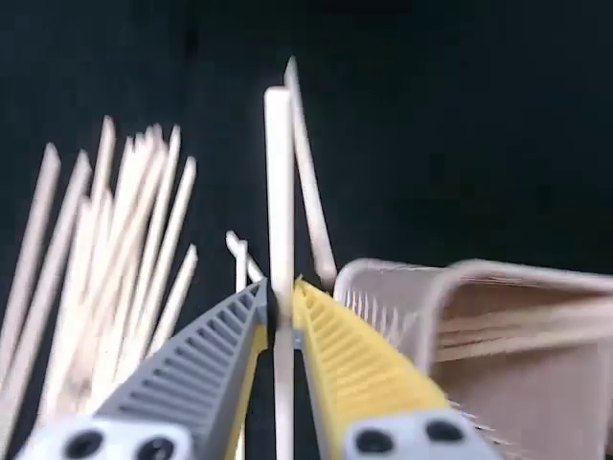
**the depth at the point at (181, 155) in meters? Just the number.**
0.28

**The point at (412, 82) is how far from the camera in meters? Just the number.**
0.29

**depth of the point at (385, 235)
[meters] Just the number.**
0.28

**How far back from the lens is the point at (479, 142) in meters? Just the number.**
0.29

